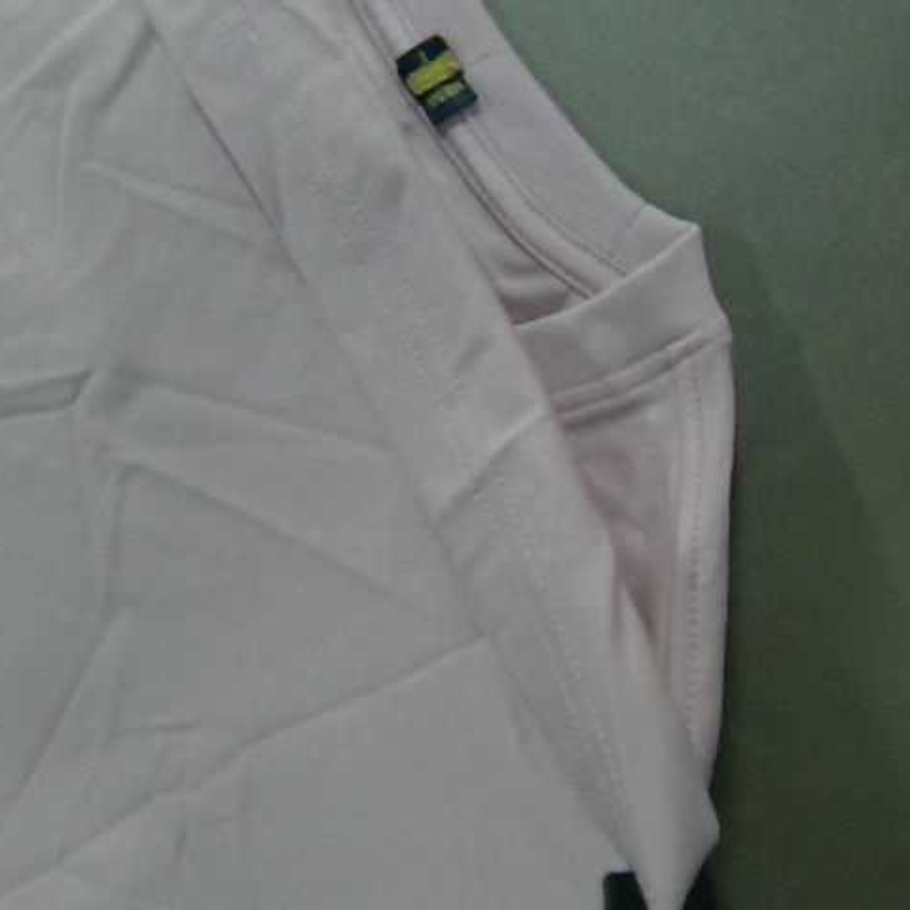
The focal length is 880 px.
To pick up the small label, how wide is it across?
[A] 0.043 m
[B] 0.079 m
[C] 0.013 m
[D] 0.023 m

[C] 0.013 m

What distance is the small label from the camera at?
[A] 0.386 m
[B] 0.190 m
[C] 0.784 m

[B] 0.190 m

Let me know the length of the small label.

0.018 m.

